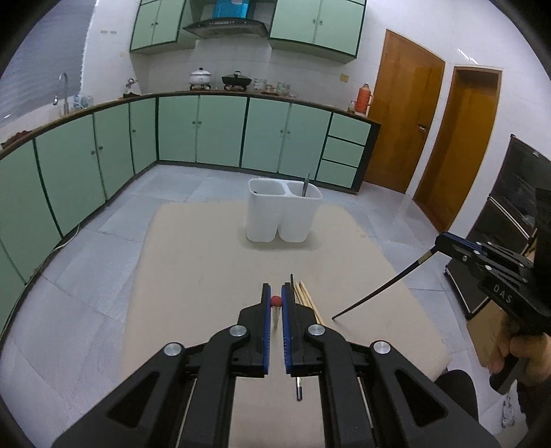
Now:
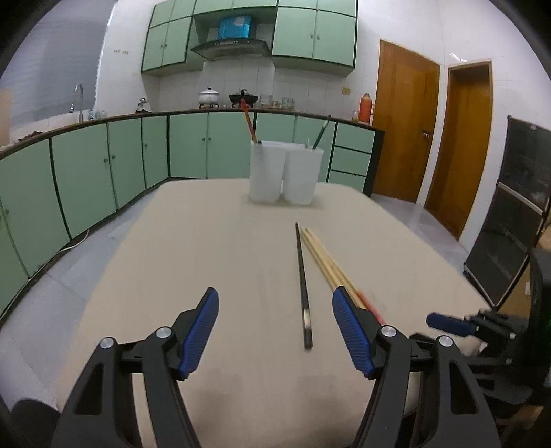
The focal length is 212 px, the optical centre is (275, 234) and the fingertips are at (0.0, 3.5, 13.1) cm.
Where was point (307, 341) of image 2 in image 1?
[299, 395]
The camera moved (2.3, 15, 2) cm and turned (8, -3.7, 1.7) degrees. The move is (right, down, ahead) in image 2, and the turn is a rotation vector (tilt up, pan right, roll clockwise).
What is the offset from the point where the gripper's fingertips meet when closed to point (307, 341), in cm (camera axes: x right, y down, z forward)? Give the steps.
Match in image 1: (299, 395)
Lens distortion: too large to triangulate
Depth ≈ 17.1 cm
Right of the camera ≈ 2.9 cm
Down from the camera ≈ 9.5 cm
From the fingertips = (right, down, depth) − fingertips = (2.9, 9.5, 17.1) − (0.0, 3.5, 13.1) = (2.9, 6.0, 4.0) cm
Between the fingers? no
